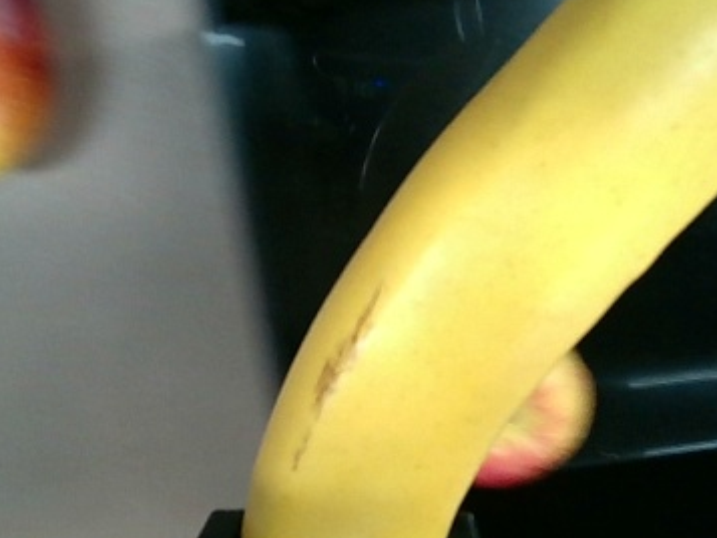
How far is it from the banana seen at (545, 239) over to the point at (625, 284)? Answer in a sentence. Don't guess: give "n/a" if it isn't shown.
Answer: The estimated distance from the point at (625, 284) to the banana seen at (545, 239) is 17 millimeters.
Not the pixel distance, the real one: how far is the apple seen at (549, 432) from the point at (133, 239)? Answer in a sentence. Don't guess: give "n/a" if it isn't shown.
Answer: Measured in 3D, the distance from the apple seen at (549, 432) to the point at (133, 239) is 192 millimeters.
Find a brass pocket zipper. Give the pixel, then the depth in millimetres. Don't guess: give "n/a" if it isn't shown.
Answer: n/a
